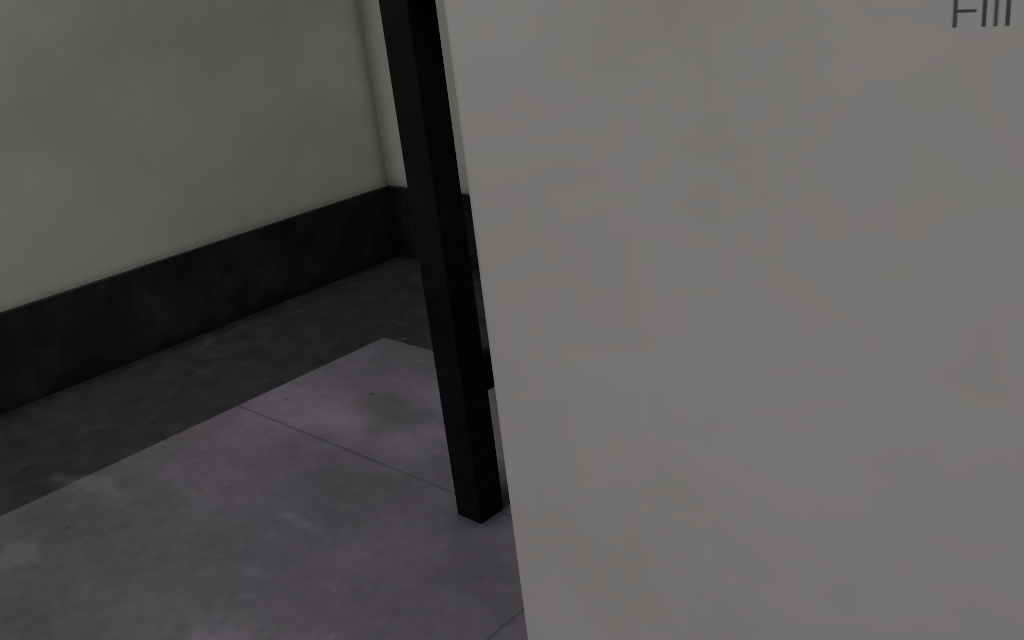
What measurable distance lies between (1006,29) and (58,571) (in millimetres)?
1172

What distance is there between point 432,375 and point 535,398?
1206 mm

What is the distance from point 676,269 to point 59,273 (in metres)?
1.565

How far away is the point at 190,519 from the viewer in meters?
1.195

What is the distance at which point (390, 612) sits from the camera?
3.218 feet

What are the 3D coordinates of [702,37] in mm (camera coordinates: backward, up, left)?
(-236, 69, -47)

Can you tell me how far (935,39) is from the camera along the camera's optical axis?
20.0 cm

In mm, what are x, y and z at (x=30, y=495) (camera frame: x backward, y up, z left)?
(-1300, -236, 648)

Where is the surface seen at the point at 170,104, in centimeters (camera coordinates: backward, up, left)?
(-170.4, 38.0, 60.3)

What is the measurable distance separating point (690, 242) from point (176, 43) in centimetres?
163.7

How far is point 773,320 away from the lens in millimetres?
250

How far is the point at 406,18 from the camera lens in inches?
35.78

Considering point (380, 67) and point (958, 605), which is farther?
point (380, 67)

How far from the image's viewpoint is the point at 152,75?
65.79 inches

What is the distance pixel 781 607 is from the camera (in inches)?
11.09

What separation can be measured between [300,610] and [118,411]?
26.83 inches

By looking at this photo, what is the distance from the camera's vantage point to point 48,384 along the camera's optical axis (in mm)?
1617

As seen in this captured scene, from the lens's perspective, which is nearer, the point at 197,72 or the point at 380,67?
the point at 197,72

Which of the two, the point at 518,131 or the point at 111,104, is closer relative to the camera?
the point at 518,131

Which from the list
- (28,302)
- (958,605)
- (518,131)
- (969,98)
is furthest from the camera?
(28,302)

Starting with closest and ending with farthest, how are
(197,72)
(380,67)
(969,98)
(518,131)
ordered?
(969,98) < (518,131) < (197,72) < (380,67)

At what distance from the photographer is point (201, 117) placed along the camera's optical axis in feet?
5.747

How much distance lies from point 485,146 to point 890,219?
0.127 meters
